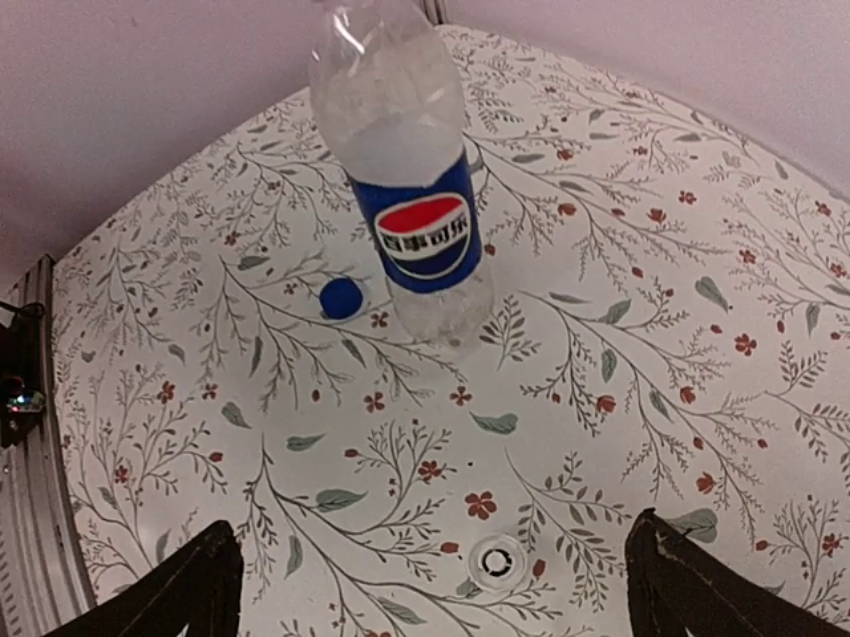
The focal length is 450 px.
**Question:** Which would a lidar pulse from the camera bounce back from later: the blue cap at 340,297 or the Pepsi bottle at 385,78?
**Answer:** the blue cap

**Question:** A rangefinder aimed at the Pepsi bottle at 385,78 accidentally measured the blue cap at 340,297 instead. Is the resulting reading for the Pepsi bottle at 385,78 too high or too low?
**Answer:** too high

